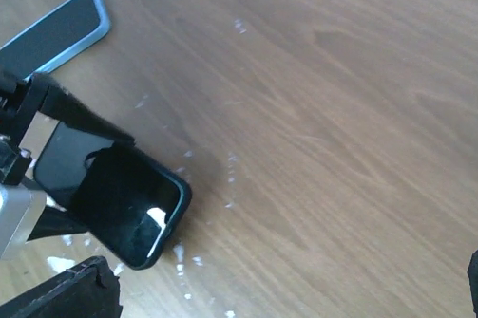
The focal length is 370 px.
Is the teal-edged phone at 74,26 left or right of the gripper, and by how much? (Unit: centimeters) 25.0 cm left or so.
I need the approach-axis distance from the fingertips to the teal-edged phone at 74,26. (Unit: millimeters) 369 mm forward.
